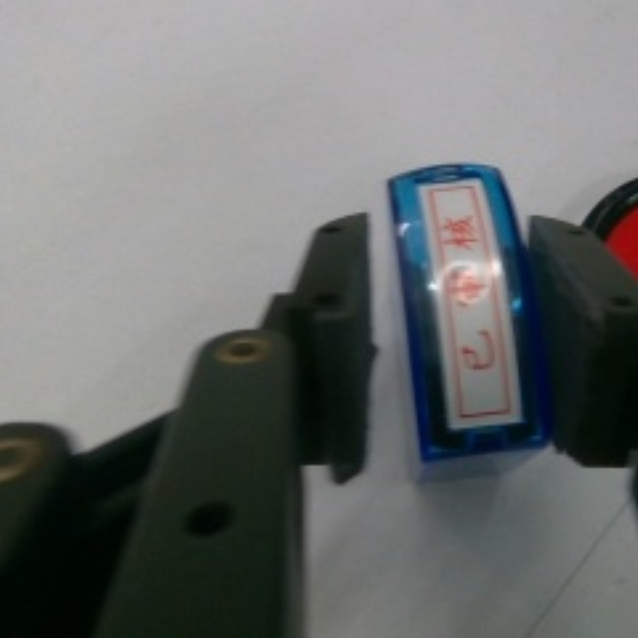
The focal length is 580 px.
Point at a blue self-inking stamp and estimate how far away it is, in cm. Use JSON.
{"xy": [477, 376], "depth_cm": 9.5}
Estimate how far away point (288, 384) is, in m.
0.072
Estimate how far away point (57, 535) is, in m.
0.055
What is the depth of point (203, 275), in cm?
14.4
